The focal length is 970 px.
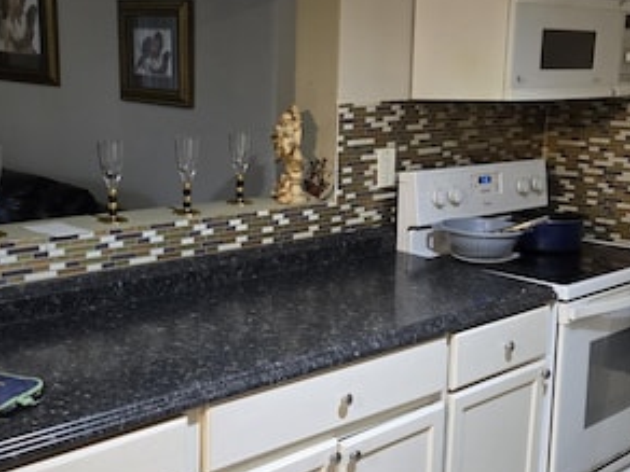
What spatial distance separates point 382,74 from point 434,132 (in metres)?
0.32

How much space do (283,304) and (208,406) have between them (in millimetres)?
604

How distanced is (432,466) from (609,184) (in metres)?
1.48

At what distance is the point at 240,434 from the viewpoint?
74.0 inches

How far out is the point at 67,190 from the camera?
3848mm

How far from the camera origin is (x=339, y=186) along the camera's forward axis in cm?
285

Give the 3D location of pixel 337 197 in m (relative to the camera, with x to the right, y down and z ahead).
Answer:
(0.07, -0.11, 2.85)

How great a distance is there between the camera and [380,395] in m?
2.17

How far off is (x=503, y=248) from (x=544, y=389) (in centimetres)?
46

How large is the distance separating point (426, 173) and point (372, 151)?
19cm

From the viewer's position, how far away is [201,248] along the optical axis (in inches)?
100

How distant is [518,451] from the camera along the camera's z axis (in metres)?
2.61

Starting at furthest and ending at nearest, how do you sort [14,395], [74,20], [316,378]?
[74,20] > [316,378] > [14,395]

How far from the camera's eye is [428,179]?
118 inches

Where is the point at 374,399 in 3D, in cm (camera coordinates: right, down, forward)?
(13, 37, 215)

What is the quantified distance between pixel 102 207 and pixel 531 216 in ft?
5.63

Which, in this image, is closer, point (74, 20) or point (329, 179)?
point (329, 179)

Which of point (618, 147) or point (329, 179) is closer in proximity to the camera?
point (329, 179)

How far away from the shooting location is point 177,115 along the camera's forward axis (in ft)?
11.6

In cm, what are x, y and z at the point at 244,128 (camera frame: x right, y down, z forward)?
(-23, -36, 323)

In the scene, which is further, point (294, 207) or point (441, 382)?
point (294, 207)

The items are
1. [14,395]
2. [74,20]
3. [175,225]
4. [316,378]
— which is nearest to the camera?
[14,395]

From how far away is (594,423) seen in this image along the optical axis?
2.81 metres
